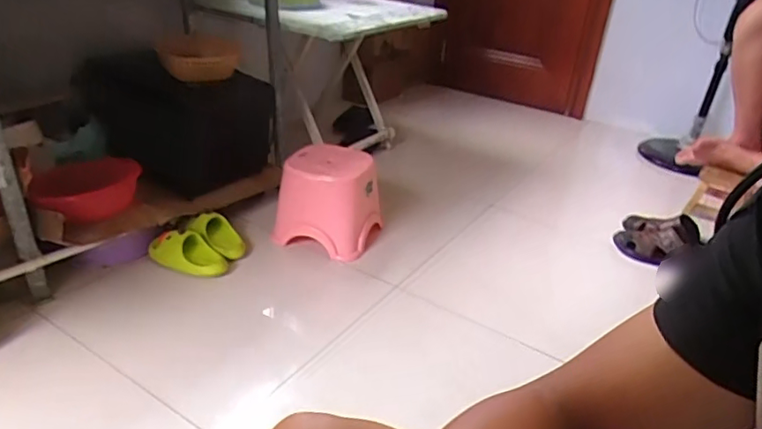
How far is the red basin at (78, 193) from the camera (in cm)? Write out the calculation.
Edges: (27, 193), (141, 173)
True size: about 27.5 cm
Apparent size = sqrt((141 - 27)^2 + (193 - 173)^2) = 116 px
Focal length: about 560 px
Depth = focal length * true size / apparent size = 560 * 27.5 / 116 = 132.8 cm
